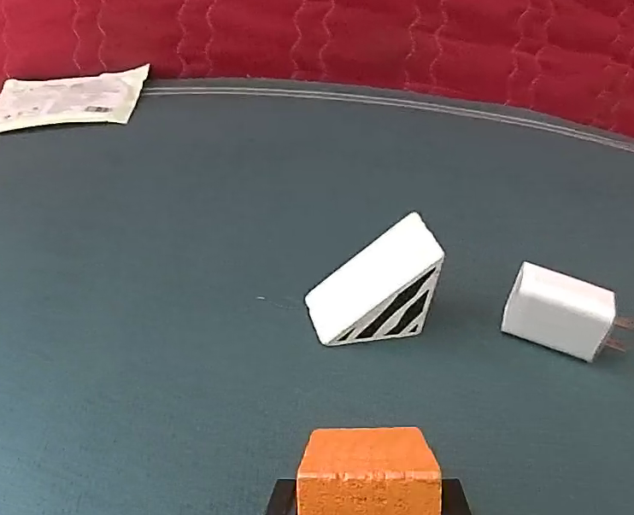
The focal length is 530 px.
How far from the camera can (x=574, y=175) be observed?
1.190ft

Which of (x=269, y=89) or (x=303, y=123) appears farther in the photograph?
(x=269, y=89)

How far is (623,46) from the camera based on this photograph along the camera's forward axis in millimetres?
428

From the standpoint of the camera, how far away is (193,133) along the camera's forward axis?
0.351 m

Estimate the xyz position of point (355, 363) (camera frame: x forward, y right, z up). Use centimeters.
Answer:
(19.5, 1.5, -4.0)

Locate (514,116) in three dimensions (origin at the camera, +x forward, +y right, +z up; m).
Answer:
(0.445, 0.174, 0.134)

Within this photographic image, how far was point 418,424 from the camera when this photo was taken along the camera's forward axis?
0.572 feet

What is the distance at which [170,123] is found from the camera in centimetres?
36.6

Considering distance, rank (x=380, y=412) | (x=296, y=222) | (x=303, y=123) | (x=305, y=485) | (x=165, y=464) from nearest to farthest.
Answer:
(x=305, y=485) < (x=165, y=464) < (x=380, y=412) < (x=296, y=222) < (x=303, y=123)

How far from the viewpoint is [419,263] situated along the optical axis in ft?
0.627

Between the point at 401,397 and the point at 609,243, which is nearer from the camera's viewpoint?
the point at 401,397

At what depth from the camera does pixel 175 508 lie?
0.142 meters

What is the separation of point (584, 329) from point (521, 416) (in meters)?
0.047

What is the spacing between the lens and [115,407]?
171 millimetres

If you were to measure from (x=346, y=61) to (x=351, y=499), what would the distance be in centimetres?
41.5

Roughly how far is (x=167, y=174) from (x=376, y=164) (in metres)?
0.129

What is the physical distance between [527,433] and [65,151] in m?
0.323

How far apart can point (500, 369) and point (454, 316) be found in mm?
33

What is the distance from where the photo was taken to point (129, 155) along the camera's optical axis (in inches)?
12.70

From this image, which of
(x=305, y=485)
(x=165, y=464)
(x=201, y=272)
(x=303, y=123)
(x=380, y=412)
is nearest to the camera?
(x=305, y=485)

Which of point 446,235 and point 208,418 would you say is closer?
point 208,418

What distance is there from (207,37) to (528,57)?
11.34 inches

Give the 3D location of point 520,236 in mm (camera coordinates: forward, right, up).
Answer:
(281, 114, 15)
